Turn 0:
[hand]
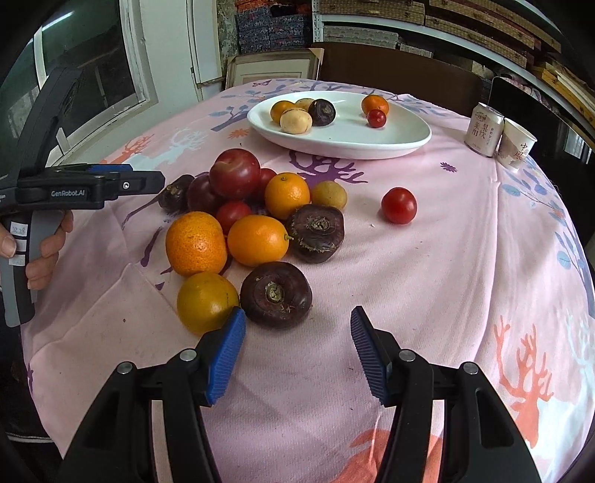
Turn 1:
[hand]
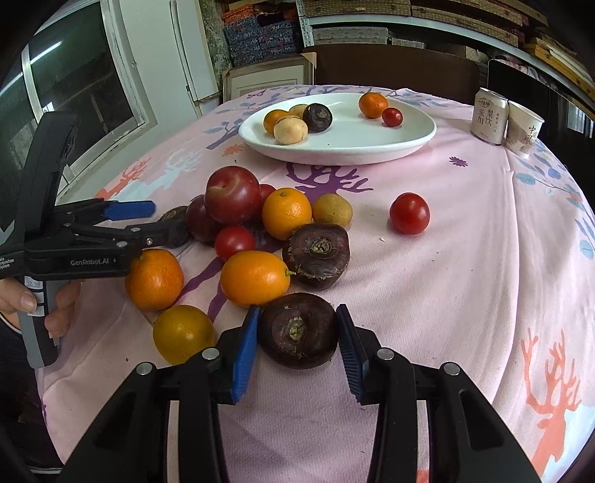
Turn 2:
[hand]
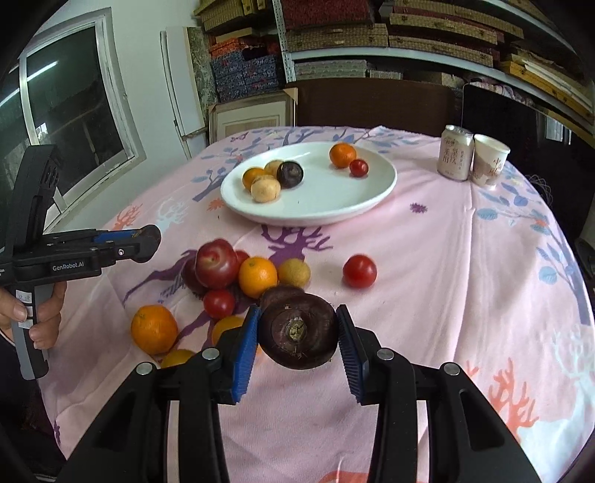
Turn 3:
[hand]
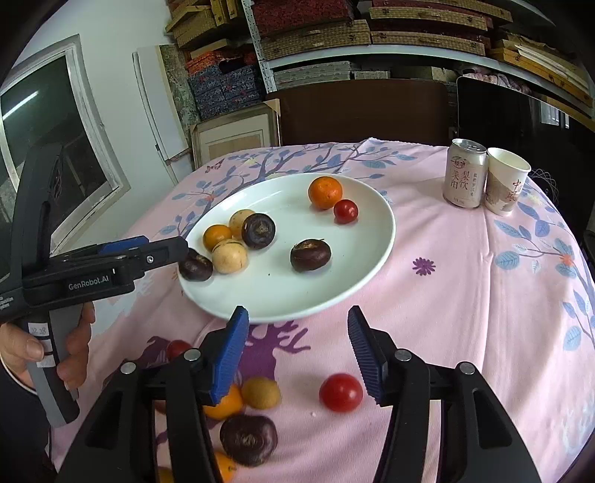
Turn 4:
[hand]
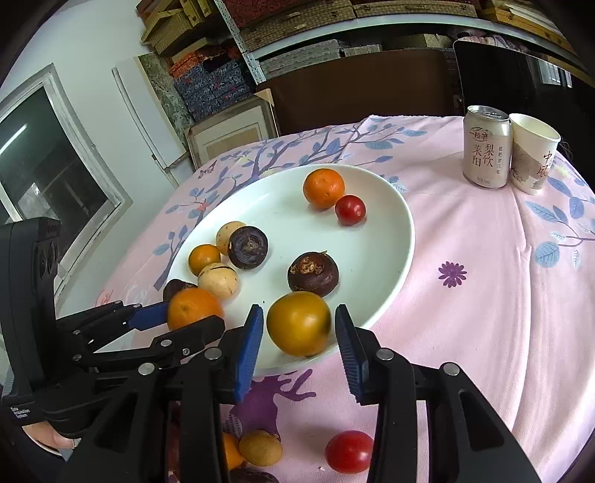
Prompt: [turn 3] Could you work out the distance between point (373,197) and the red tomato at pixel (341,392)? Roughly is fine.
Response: 0.22m

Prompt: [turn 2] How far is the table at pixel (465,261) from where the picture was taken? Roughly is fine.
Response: 0.20m

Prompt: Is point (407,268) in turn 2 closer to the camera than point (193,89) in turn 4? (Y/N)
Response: Y

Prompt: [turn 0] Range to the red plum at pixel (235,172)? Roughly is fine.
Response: 0.15m

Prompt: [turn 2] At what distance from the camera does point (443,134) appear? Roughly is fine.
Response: 0.30m

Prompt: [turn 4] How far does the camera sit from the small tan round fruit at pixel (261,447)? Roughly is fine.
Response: 0.10m

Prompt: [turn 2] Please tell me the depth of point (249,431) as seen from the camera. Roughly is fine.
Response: 0.12m

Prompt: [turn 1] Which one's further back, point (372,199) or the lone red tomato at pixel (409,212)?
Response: point (372,199)

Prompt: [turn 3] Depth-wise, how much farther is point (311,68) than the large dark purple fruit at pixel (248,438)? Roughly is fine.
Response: 0.73m

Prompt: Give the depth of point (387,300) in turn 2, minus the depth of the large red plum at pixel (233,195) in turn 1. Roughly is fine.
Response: 0.05m

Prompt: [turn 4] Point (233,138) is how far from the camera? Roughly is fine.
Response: 1.10m

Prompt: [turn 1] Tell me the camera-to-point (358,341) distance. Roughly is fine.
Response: 0.08m

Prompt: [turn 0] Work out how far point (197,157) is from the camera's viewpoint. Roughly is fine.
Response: 0.27m

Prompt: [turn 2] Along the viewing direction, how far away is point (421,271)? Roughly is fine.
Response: 0.20m

